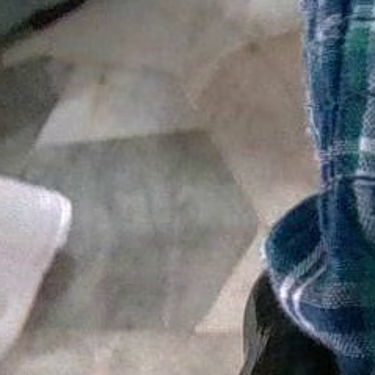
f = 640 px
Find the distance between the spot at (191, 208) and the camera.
93.1 centimeters
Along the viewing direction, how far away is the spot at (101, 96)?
108.0 centimeters
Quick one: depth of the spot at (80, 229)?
101.8 centimeters
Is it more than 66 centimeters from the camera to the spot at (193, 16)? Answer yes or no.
yes
